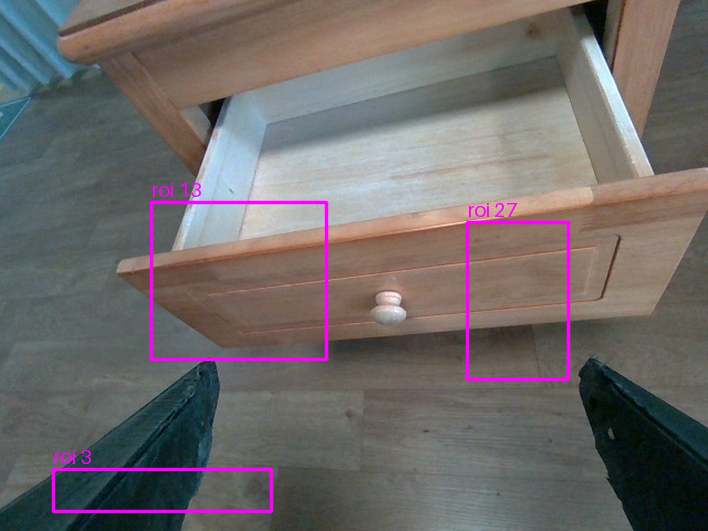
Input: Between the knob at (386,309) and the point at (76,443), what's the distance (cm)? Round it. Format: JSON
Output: {"result_cm": 75}
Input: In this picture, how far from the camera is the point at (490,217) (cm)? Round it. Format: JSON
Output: {"result_cm": 24}
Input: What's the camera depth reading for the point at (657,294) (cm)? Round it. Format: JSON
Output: {"result_cm": 30}
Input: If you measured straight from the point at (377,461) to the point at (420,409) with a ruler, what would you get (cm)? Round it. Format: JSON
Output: {"result_cm": 9}
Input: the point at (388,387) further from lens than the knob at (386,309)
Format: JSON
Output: {"result": true}
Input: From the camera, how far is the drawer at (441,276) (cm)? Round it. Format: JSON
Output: {"result_cm": 29}
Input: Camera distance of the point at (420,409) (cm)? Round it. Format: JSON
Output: {"result_cm": 60}
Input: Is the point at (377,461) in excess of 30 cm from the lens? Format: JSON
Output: {"result": true}
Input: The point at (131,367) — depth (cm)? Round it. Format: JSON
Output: {"result_cm": 82}
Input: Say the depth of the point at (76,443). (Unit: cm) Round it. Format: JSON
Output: {"result_cm": 77}
